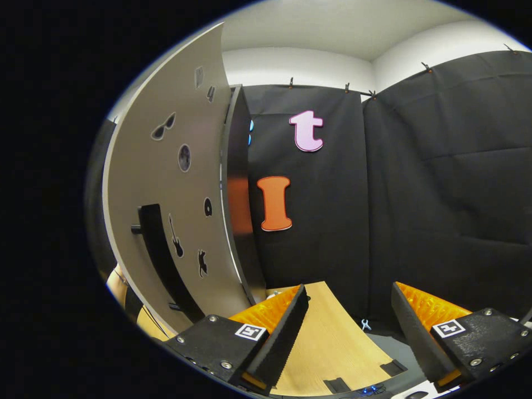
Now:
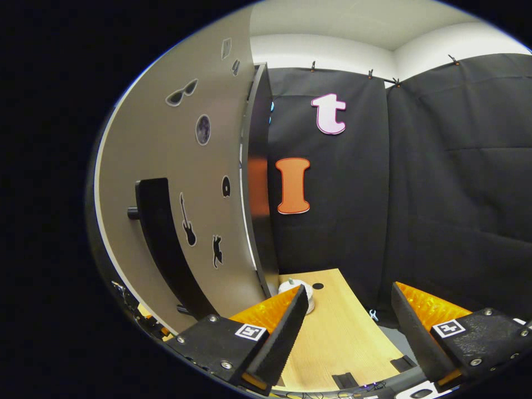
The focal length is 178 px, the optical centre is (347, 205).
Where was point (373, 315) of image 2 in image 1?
[365, 324]
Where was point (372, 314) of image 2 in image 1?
[364, 323]
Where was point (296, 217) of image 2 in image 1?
[279, 233]
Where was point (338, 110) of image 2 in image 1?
[315, 127]
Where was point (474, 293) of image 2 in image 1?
[461, 297]
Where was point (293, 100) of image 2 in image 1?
[272, 118]
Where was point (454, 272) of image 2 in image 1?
[439, 278]
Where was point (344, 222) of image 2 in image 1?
[326, 235]
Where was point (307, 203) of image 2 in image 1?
[289, 220]
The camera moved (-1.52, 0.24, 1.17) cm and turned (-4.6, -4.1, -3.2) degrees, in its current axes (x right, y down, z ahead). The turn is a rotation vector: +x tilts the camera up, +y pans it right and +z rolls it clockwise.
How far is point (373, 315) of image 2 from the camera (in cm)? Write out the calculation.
Same point in image 1: (365, 324)
Lens distortion: too large to triangulate
Depth ≈ 49.8 cm
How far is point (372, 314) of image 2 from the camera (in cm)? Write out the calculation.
Same point in image 1: (364, 323)
Lens distortion: too large to triangulate
Depth ≈ 50.2 cm
